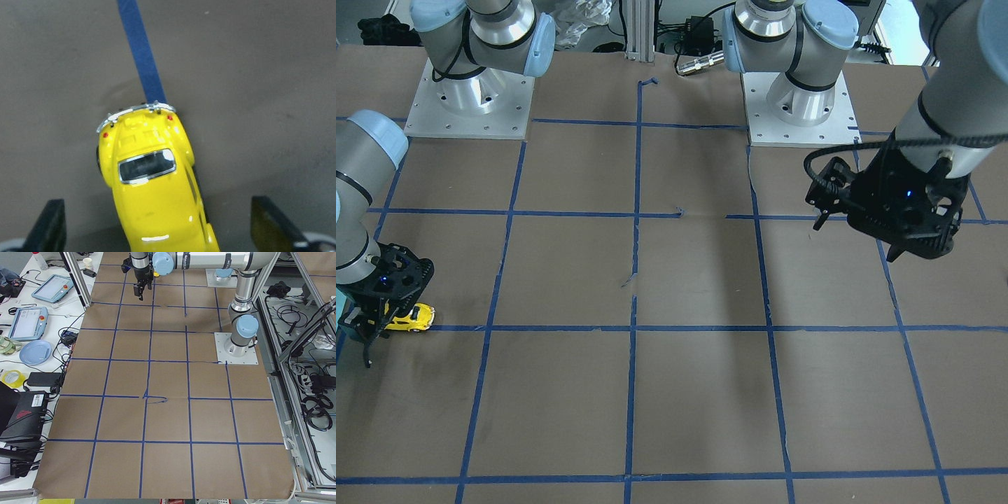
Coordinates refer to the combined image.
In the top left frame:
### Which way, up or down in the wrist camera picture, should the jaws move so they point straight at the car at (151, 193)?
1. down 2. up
2

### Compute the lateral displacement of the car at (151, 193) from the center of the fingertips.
Left by 4 millimeters.

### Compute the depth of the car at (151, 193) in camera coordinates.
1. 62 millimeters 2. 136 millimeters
2

